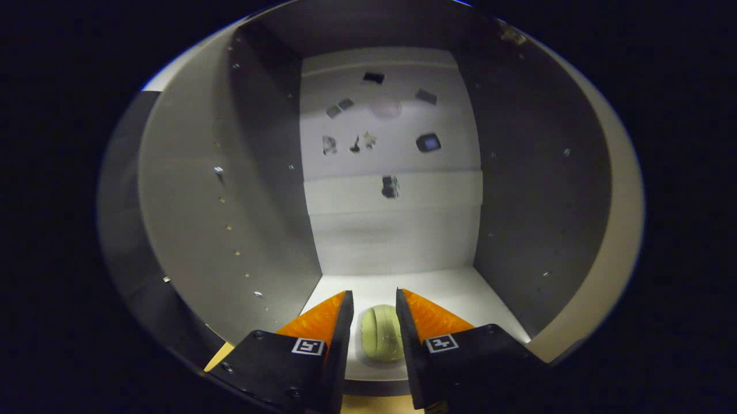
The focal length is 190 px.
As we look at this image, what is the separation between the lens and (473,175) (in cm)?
31.5

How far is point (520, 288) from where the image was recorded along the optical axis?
188mm

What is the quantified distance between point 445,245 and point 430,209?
0.091 meters

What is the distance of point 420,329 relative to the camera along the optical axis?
84 mm

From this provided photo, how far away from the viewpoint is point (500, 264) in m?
0.256

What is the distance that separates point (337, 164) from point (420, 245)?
0.239 meters

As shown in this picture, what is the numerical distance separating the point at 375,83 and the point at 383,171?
220 millimetres

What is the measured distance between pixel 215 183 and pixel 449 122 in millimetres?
383

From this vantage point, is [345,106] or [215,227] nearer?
[215,227]

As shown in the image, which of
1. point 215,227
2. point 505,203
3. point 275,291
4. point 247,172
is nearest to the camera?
point 215,227

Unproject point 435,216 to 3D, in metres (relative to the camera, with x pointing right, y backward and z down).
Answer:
(0.117, -0.341, 0.004)

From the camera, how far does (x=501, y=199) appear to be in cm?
25.4

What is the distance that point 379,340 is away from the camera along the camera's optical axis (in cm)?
16.5

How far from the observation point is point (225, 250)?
14.4 centimetres

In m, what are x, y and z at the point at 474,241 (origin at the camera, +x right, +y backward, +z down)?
(0.211, -0.347, 0.065)

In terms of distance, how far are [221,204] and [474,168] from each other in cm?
39.6

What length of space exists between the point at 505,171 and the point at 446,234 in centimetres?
18.0

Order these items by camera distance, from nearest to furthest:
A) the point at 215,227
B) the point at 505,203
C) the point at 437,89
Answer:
the point at 215,227 < the point at 505,203 < the point at 437,89

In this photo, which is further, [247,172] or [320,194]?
[320,194]

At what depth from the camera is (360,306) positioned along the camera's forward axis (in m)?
0.281

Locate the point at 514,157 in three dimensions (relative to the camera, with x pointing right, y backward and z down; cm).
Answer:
(20.3, -20.3, -9.5)

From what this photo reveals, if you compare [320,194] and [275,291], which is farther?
[320,194]

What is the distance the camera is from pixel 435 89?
28.5 centimetres
